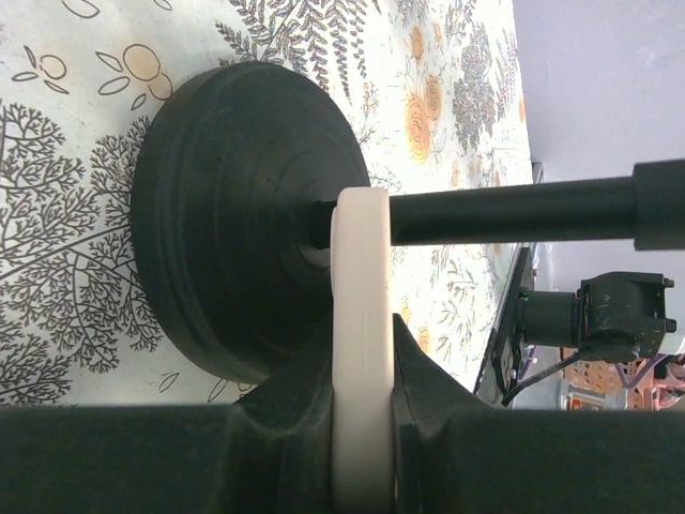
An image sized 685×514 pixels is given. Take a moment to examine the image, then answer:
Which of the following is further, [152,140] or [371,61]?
[371,61]

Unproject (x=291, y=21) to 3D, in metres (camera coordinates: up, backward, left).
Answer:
(0.094, -0.187, 0.020)

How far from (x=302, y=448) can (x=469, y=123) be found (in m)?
0.381

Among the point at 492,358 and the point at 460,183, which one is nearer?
the point at 460,183

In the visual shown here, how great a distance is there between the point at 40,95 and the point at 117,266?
0.043 meters

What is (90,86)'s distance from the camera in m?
0.119

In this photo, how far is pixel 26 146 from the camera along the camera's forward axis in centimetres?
10.7

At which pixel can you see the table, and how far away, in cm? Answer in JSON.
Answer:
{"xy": [24, 161], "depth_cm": 10.6}

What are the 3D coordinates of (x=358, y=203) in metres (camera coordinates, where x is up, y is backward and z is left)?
(0.012, -0.103, -0.004)

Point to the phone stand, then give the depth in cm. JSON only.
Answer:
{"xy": [239, 213], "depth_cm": 14.1}

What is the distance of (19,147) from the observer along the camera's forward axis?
0.347 feet

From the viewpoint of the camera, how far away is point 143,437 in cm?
3.4

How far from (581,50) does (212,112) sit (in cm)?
64.7

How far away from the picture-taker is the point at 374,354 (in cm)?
8.9

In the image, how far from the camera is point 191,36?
0.145 metres

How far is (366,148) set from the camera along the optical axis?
239 millimetres

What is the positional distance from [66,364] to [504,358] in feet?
1.375

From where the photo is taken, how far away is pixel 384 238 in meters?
0.099

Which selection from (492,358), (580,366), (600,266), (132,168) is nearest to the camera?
(132,168)
